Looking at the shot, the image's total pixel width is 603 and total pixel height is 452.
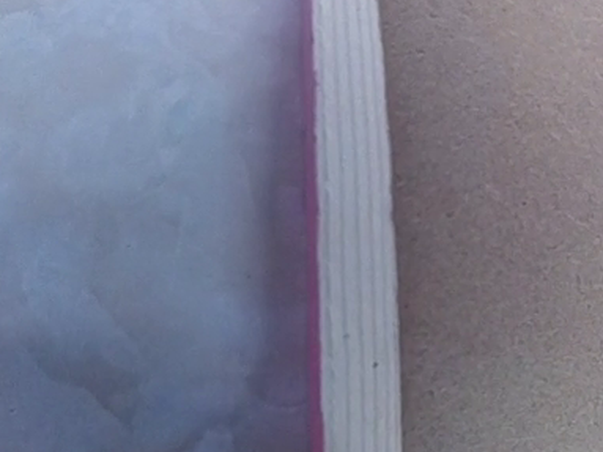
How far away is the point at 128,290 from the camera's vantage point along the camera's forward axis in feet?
0.37

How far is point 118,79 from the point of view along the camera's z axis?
12.2 centimetres

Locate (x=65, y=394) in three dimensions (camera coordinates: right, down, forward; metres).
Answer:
(-0.050, 0.035, 0.106)

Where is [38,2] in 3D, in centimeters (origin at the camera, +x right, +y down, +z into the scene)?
(-6.7, -5.9, 12.5)

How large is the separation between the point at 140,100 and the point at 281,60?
3.4cm

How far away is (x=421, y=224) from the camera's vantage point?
120 millimetres

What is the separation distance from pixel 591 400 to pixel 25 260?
0.425 ft

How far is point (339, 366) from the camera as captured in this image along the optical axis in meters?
0.10

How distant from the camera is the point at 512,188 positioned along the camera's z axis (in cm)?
12.3

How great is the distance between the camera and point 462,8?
0.13 metres

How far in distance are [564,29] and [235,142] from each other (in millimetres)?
93

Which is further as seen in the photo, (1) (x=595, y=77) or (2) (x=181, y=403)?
(1) (x=595, y=77)

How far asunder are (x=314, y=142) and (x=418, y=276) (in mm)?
37

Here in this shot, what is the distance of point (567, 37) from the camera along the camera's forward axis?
13.3 centimetres

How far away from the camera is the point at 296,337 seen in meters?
0.11

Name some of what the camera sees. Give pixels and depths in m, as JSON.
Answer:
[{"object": "brown backing board", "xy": [595, 205], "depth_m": 0.121}, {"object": "marbled table", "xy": [41, 205], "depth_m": 0.114}]
